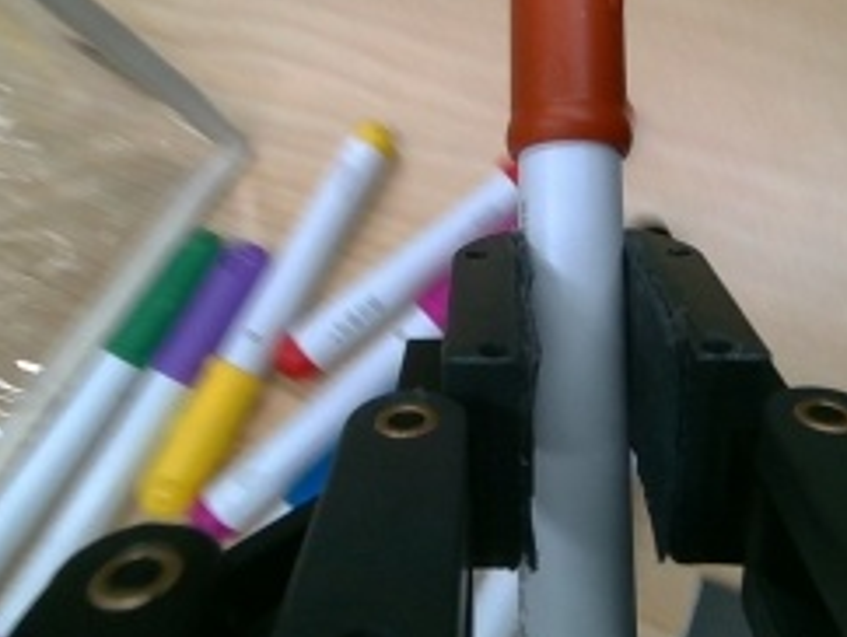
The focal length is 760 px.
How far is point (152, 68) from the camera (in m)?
0.221
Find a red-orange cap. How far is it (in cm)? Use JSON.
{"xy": [572, 127], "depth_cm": 10.7}
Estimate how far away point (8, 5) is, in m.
0.305
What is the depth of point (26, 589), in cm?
21.2
